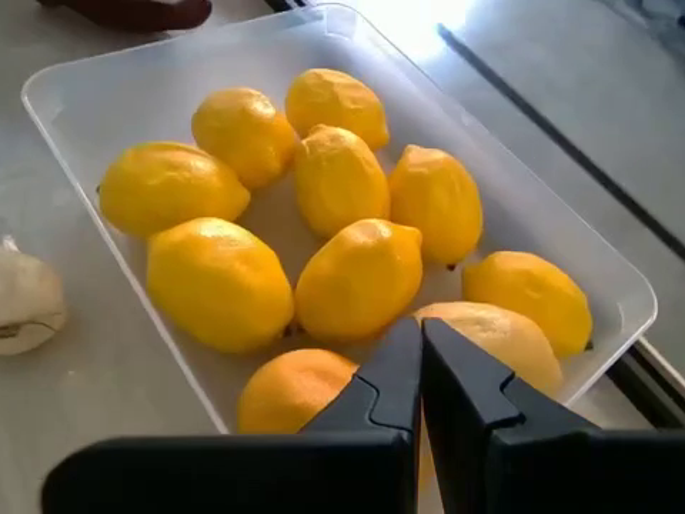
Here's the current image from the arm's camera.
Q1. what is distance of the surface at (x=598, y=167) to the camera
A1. Estimated at 165.2 cm.

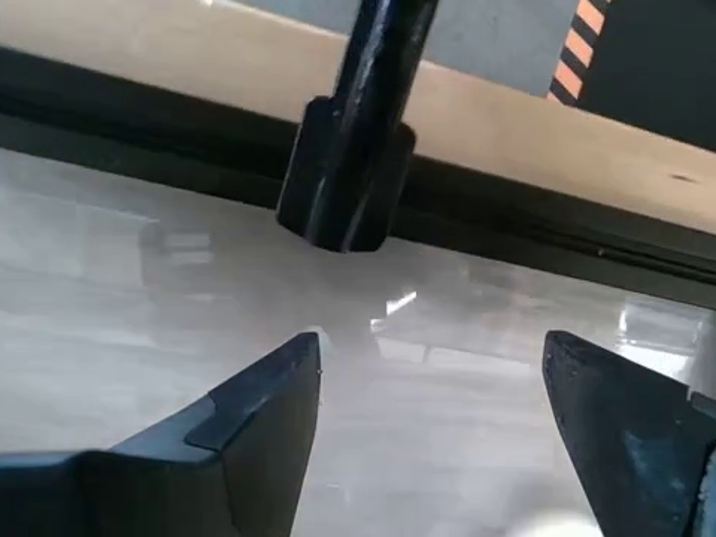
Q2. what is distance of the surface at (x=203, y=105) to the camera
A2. Estimated at 10.7 cm.

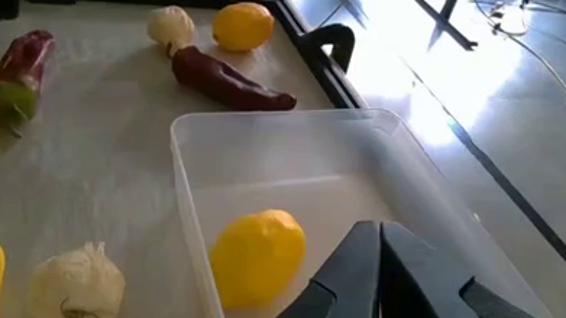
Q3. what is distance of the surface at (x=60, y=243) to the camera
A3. Estimated at 31.9 cm.

